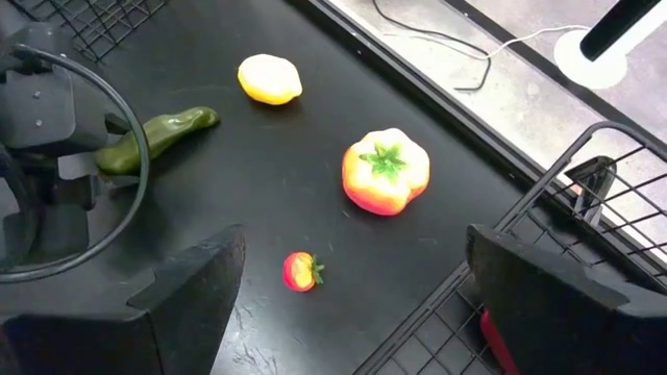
<question>Determine whether the orange-red ribbed plastic tomato near (386, 160) is down or up from the small red tomato near (302, 269) in the image.</question>
<answer>up</answer>
<question>In the wrist camera image, does the orange-red ribbed plastic tomato near (386, 160) need to be moved right or left to be at the lemon?</question>
<answer>left</answer>
<question>Considering only the image, should the small red tomato near (302, 269) be slid left or right to align with the gripper?</question>
<answer>right</answer>
<question>To reach the lemon in this image, which way should the orange-red ribbed plastic tomato near (386, 160) go vertically?</question>
<answer>up</answer>
